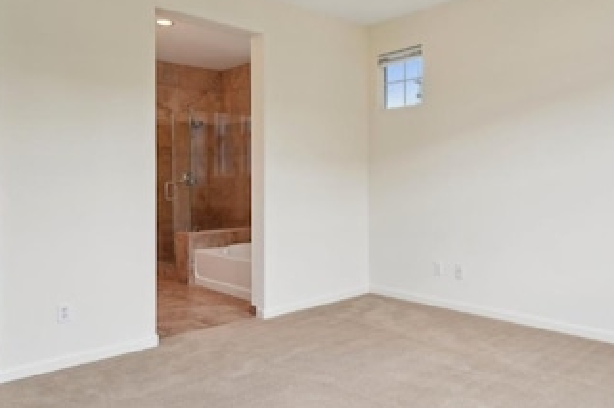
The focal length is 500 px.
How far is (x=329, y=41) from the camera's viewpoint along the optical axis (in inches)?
191

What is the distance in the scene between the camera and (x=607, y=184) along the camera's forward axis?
3.39 metres

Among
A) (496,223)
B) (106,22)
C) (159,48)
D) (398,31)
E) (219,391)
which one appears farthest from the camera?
(159,48)

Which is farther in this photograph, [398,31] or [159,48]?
[159,48]

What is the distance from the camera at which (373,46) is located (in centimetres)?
516

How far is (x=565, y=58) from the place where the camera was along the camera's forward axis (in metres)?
3.59

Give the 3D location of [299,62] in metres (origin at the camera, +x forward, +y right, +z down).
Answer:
(4.60, -0.04, -1.30)

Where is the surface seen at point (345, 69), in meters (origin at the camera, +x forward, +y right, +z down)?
(5.00, 0.41, -1.34)

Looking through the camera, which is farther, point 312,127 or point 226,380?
point 312,127

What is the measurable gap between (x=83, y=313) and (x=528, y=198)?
332 cm

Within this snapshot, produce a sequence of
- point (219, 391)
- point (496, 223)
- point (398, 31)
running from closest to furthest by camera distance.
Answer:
point (219, 391)
point (496, 223)
point (398, 31)

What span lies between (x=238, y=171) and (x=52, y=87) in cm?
372

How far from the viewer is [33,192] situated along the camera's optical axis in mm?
3233

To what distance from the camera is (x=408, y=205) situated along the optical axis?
15.9 feet

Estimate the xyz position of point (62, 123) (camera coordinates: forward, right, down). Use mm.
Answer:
(3324, -1510, -508)

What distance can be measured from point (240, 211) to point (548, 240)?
4.25 m

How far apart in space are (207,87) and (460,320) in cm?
497

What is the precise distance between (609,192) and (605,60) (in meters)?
0.94

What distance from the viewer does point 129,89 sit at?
3.59 metres

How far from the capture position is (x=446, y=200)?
4482 mm

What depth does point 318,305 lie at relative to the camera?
4748mm

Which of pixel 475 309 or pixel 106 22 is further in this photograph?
pixel 475 309

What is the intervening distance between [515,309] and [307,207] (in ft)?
6.62
